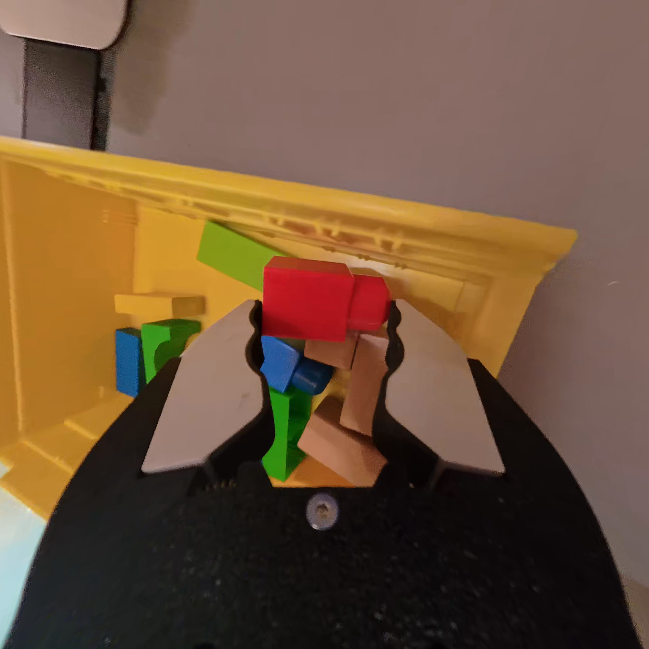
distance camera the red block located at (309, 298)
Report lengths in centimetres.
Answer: 12.0 centimeters.
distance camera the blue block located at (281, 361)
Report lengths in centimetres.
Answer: 17.1 centimeters.
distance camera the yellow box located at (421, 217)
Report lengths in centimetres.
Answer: 6.9 centimeters.
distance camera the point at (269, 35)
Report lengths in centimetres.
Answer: 17.1 centimeters.
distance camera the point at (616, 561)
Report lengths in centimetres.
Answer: 15.5 centimeters.
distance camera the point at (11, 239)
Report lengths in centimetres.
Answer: 17.2 centimeters.
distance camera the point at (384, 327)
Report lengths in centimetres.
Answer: 16.4 centimeters.
